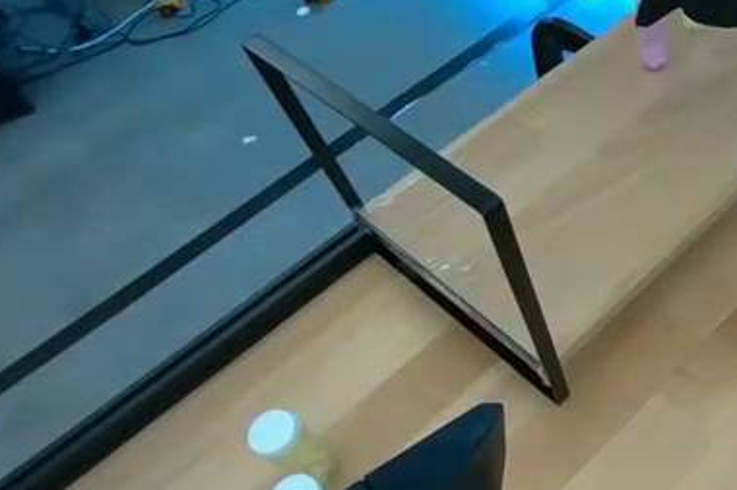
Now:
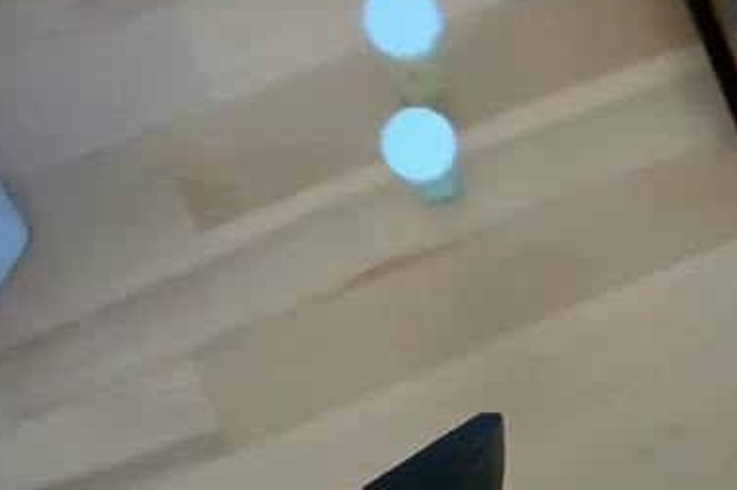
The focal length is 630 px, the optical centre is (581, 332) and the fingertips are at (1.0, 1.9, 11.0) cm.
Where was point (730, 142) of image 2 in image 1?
[547, 408]
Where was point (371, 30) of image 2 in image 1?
[251, 444]
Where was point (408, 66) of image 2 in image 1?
[278, 456]
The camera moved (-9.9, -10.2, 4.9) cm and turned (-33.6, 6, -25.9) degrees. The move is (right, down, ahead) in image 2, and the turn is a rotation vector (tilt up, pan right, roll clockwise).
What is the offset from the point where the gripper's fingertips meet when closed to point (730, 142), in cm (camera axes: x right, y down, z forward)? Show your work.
In image 1: (547, 408)
Lens distortion: small
Corrected for the turn = (547, 408) rotated by (33.6, -6, 25.9) degrees = (531, -17)
Parallax in x = 531 − 730 = -199 px
Pixels from centre = 531 − 581 = -50 px
Depth = (focal length × move right − pixels from centre × move ahead) / parallax = (630 × (-9.9) − (-50) × 4.9) / (-199) = (-6237 − (-245)) / (-199) = -5992 / (-199) = 30.1 cm
Right of the camera = (x − centre x) × depth / focal length = (730 − 581) × 30.1 / 630 = 7.1 cm
Down from the camera = (y − centre y) × depth / focal length = (142 − 332) × 30.1 / 630 = -9.1 cm
From the fingertips = (right, down, depth) − fingertips = (7.1, -9.1, 30.1) − (1.0, 1.9, 11.0) = (6.1, -11.0, 19.1) cm
Would the fingertips close on that exact spot? no
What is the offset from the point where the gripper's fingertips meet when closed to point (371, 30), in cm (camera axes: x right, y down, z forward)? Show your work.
In image 1: (251, 444)
Lens distortion: small
Corrected for the turn = (251, 444) rotated by (33.6, -6, 25.9) degrees = (177, -157)
Parallax in x = 177 − 371 = -194 px
Pixels from centre = 177 − 581 = -404 px
Depth = (focal length × move right − pixels from centre × move ahead) / parallax = (630 × (-9.9) − (-404) × 4.9) / (-194) = (-6237 − (-1979.6)) / (-194) = -4257.4 / (-194) = 21.9 cm
Right of the camera ≈ -7.4 cm
Down from the camera ≈ -10.7 cm
From the fingertips = (right, down, depth) − fingertips = (-7.4, -10.7, 21.9) − (1.0, 1.9, 11.0) = (-8.4, -12.6, 10.9) cm
Would the fingertips close on that exact spot? no
